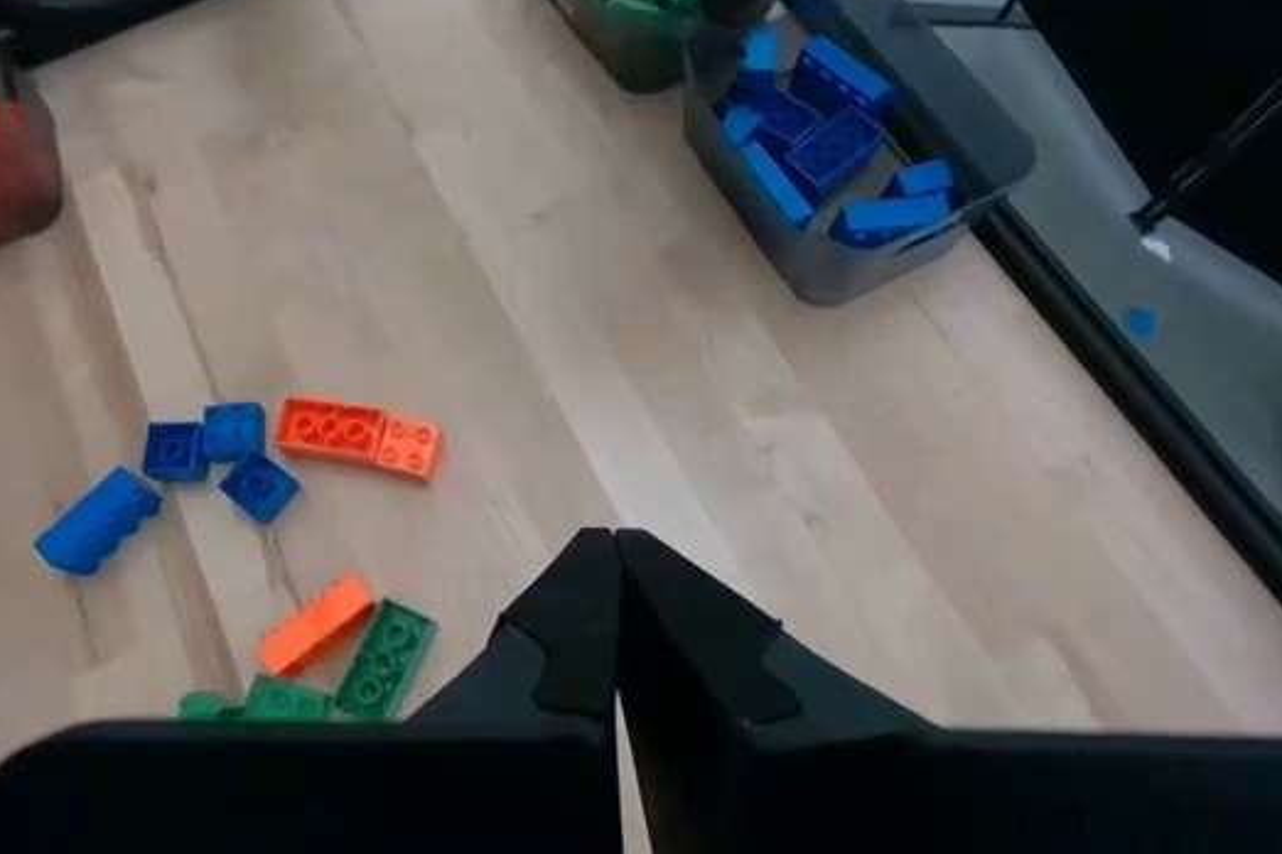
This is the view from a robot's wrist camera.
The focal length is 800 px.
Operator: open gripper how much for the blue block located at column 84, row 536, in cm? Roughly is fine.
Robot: 3
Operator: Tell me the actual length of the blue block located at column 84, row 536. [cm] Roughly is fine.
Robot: 6
